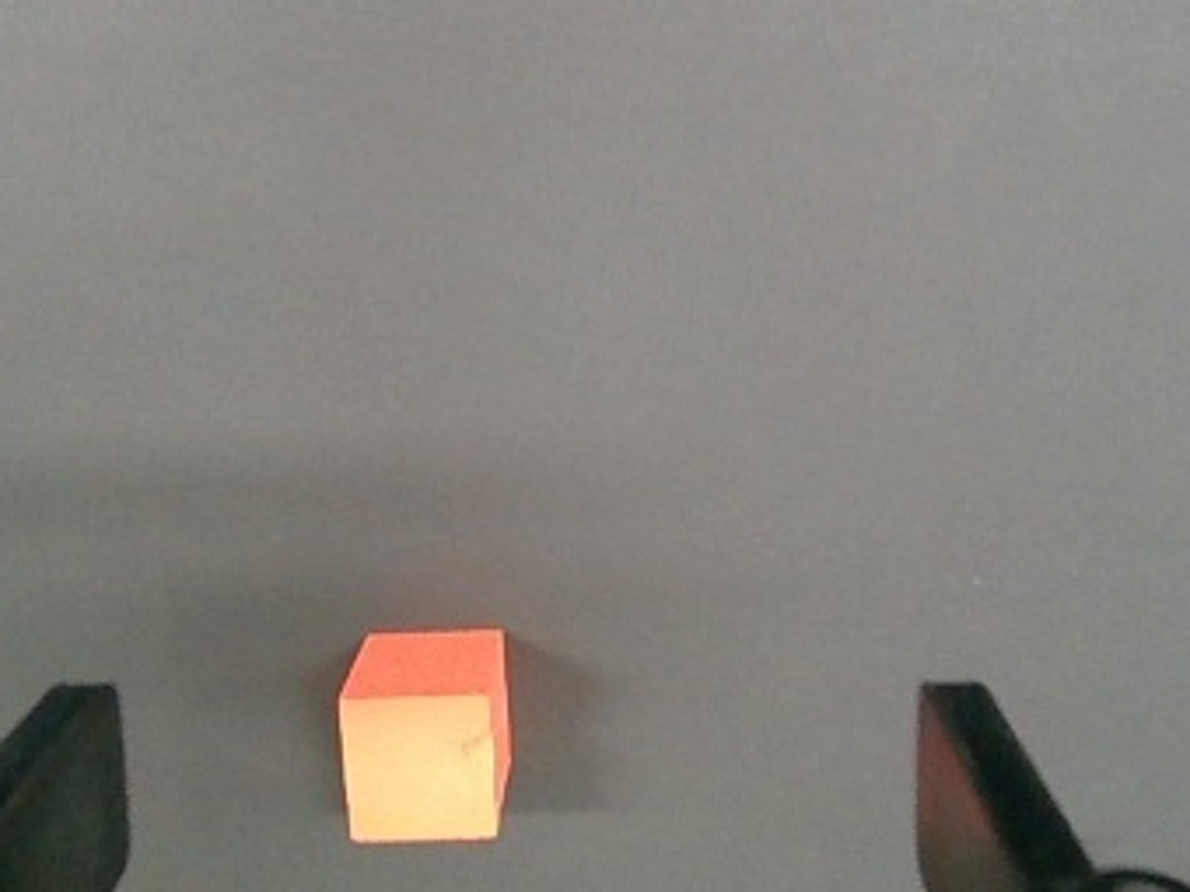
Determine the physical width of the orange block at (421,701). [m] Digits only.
0.067

